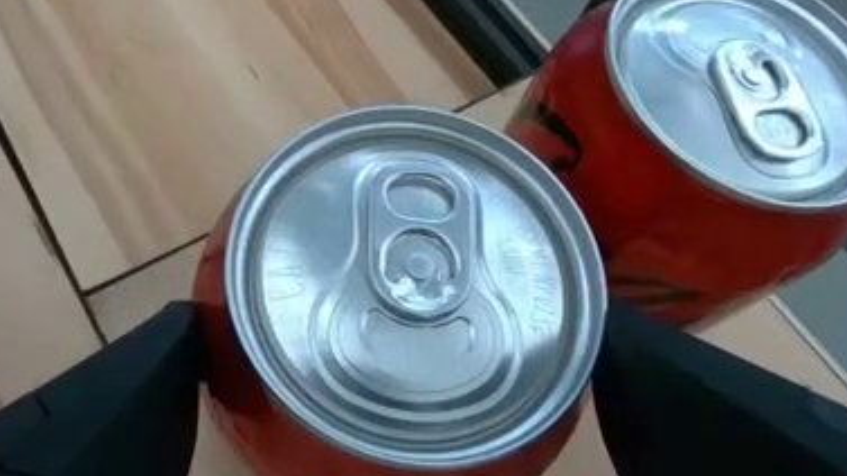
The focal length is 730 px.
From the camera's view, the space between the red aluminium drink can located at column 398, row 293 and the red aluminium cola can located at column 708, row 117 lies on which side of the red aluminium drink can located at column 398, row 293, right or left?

Right

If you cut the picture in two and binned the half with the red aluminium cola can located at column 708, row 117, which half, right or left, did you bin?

Right

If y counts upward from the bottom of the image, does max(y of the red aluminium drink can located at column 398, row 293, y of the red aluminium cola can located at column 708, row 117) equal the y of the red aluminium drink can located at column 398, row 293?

No

